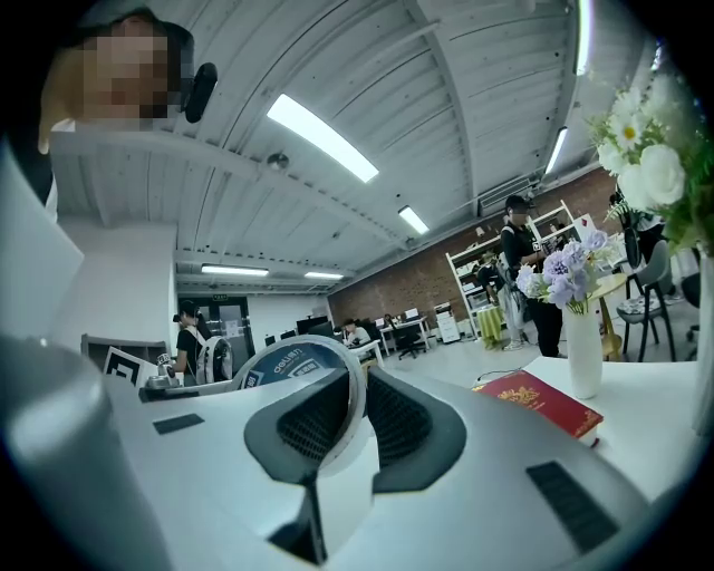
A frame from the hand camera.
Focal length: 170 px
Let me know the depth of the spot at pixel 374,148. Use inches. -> 68.3in.
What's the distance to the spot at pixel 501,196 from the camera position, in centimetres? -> 282.4cm.
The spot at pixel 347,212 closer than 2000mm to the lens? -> Nope.
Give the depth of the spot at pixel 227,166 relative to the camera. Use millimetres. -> 1190mm.
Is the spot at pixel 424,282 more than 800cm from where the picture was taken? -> Nope.
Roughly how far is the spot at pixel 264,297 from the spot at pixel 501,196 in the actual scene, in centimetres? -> 662.8cm.
